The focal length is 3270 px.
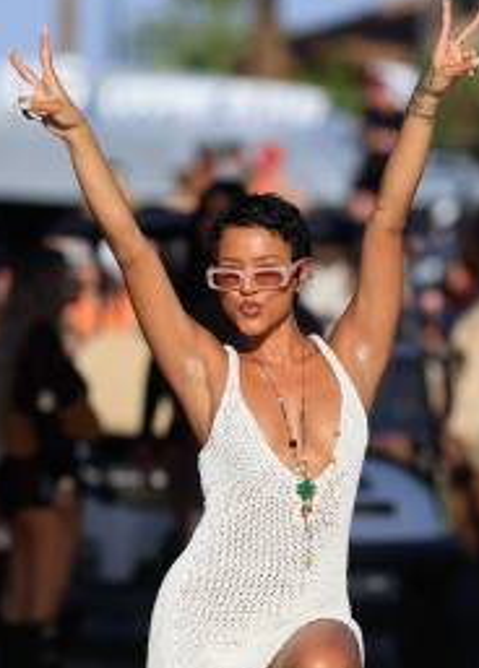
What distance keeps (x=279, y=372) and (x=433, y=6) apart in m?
47.6

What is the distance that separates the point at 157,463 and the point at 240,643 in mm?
6191

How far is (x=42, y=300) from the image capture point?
10876 mm

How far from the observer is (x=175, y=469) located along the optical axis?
459 inches

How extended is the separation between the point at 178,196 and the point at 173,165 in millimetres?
22305

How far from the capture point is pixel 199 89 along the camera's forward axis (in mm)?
42870

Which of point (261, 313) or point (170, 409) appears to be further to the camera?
point (170, 409)

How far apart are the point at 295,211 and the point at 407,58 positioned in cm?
6327

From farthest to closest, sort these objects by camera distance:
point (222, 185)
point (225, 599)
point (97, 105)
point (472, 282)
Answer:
point (97, 105) → point (472, 282) → point (222, 185) → point (225, 599)

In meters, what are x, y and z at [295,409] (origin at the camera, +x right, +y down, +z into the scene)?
(0.11, 0.14, 6.16)

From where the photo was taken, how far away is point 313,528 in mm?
6105

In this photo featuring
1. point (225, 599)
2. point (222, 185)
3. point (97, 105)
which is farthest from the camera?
point (97, 105)

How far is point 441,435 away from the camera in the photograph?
12818mm

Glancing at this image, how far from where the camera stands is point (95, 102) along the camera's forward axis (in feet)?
115

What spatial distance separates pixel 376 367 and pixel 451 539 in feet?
18.9

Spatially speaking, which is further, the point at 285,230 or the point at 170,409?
the point at 170,409

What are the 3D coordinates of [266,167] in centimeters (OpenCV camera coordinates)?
(14, -82, 1621)

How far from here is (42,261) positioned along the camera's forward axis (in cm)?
1090

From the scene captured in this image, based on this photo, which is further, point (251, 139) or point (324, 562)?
point (251, 139)

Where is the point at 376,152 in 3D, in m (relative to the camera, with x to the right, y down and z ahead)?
(0.62, -0.83, 14.94)

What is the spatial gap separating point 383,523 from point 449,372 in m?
1.29

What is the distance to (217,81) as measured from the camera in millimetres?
43938

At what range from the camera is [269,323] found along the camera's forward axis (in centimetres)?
617
